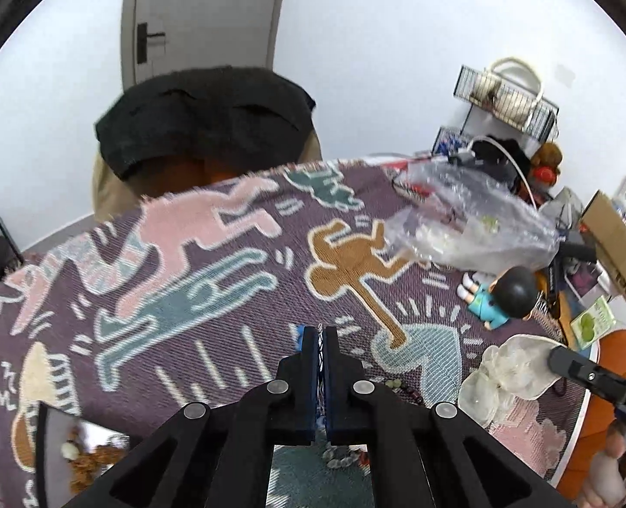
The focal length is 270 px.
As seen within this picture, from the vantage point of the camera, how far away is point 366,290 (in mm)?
302

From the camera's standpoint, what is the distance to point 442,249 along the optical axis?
0.972 feet

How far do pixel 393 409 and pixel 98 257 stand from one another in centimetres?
37.1

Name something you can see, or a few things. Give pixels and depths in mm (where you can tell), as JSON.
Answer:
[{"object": "patterned tablecloth", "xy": [212, 267], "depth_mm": 295}, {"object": "black-draped chair", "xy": [203, 125], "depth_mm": 463}, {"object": "crumpled clear plastic bag", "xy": [466, 223]}, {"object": "big-headed doll", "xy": [502, 299], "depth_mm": 248}]

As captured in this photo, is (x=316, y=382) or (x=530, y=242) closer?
(x=316, y=382)

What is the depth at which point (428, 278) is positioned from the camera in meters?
0.33

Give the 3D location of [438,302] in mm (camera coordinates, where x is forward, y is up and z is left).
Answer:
(304, -60, -156)

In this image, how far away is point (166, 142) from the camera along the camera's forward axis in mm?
408

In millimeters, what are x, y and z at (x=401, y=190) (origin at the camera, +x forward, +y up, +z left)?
(470, 120, -166)

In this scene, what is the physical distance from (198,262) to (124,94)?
44.9cm

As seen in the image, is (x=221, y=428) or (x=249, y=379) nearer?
(x=221, y=428)

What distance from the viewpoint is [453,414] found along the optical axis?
5.9cm

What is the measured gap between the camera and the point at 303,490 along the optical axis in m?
0.15

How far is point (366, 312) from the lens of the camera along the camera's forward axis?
282mm

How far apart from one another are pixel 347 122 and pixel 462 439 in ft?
3.96

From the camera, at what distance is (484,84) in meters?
0.47

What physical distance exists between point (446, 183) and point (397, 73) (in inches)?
26.60

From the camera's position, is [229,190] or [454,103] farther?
[454,103]
